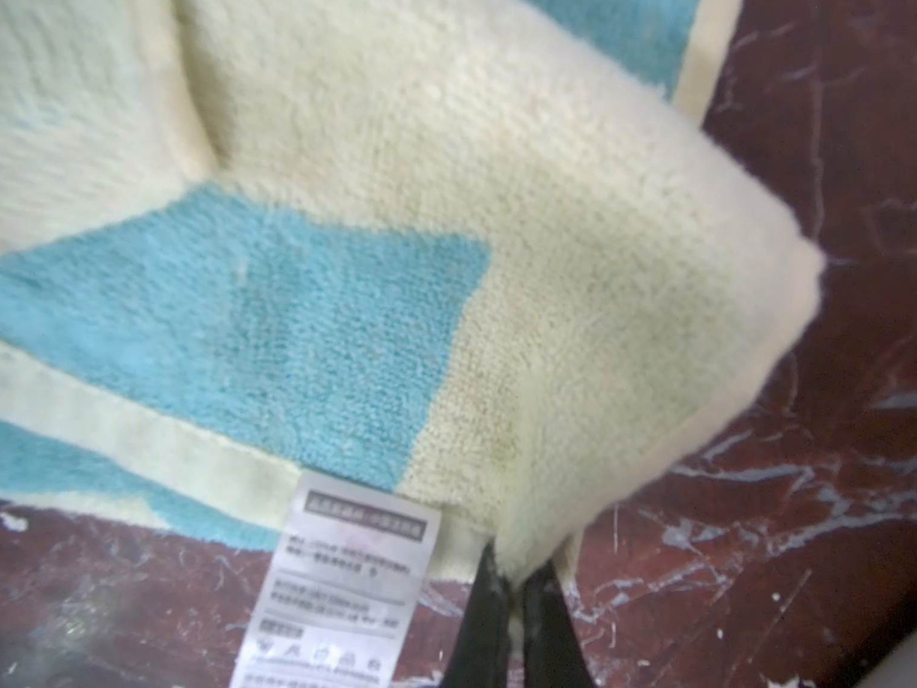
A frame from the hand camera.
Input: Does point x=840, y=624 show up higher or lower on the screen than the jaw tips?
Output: lower
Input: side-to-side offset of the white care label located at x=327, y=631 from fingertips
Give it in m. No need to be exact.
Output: 0.04 metres to the left
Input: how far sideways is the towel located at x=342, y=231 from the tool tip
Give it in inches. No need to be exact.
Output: 1 inch to the left
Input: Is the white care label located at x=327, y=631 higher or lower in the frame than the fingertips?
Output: lower
